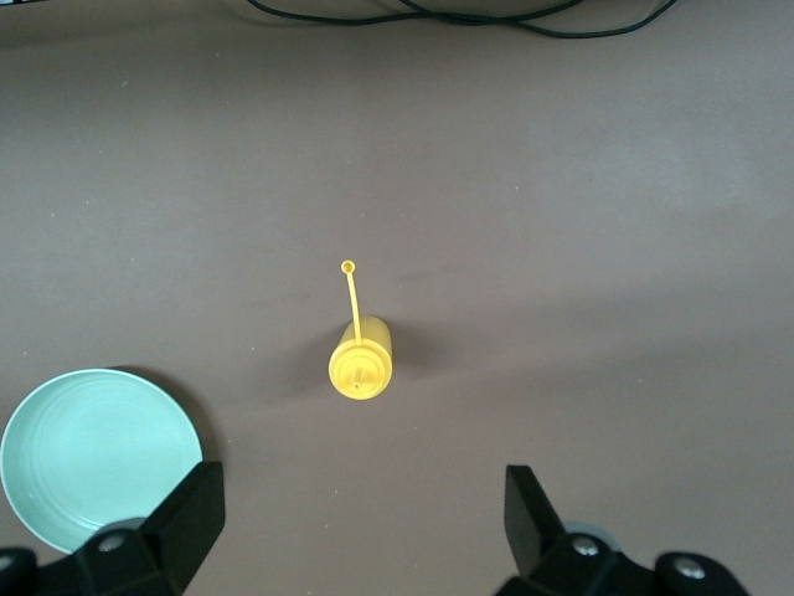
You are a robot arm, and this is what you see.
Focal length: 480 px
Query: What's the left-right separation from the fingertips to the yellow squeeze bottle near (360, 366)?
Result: Left: 0.016 meters.
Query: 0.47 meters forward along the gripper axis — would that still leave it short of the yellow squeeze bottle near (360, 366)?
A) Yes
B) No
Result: B
